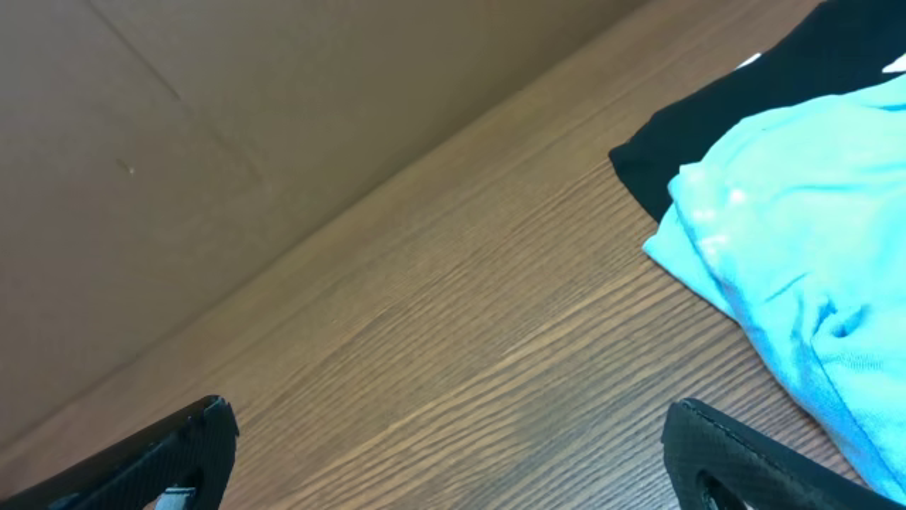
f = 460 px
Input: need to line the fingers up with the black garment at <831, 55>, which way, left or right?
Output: Right
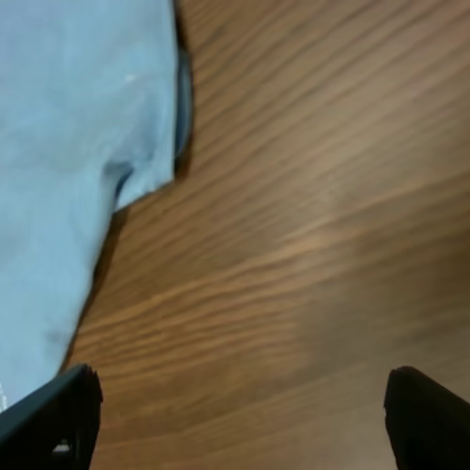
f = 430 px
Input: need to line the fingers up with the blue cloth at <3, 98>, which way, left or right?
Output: Left
